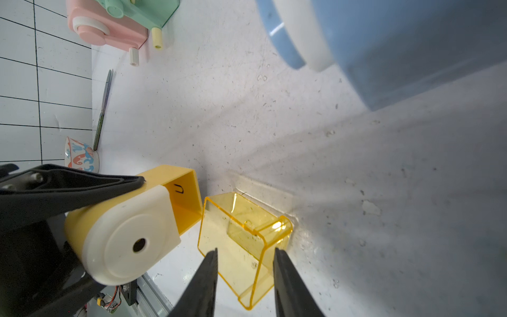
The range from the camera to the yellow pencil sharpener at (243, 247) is 14.9 centimetres.
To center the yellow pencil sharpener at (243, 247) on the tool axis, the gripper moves 0.3 centimetres to the left and 4.1 centimetres down.
